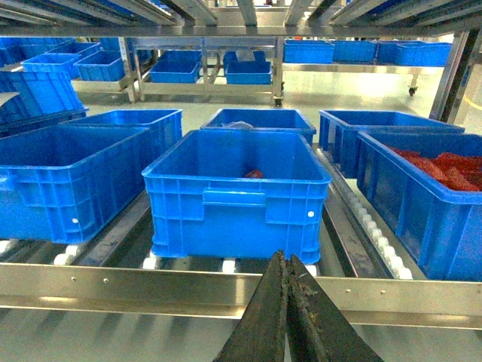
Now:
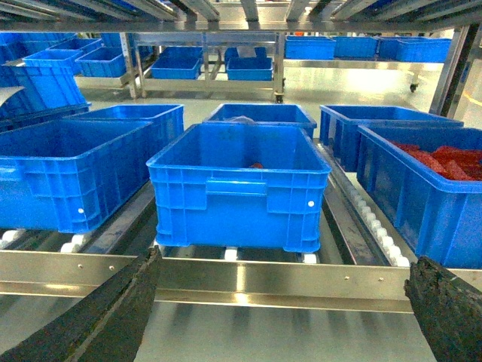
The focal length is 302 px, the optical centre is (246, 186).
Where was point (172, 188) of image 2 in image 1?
[169, 198]
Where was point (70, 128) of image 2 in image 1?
[66, 134]
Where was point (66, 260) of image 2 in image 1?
[59, 273]
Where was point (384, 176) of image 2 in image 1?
[385, 184]
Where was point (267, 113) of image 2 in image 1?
[266, 118]
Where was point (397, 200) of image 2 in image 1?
[398, 208]
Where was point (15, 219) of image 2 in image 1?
[7, 229]
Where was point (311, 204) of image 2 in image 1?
[311, 214]
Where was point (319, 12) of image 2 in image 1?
[318, 17]
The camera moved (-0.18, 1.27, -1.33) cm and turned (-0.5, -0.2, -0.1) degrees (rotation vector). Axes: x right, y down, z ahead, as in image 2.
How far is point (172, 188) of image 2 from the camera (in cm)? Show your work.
In image 1: (169, 198)
Lens distortion: small
Without the rotation = (169, 198) rotated by (0.5, 0.2, 0.1) degrees = (170, 195)
Disparity in y = 195 - 188 = 7 px, too small to triangulate
Depth ≈ 52.9 cm
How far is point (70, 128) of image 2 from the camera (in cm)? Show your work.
In image 1: (66, 134)
Lens distortion: small
Without the rotation = (66, 134) rotated by (0.5, 0.2, 0.1) degrees = (67, 131)
Disparity in x = 67 - 70 = -3 px, too small to triangulate
Depth ≈ 96.6 cm
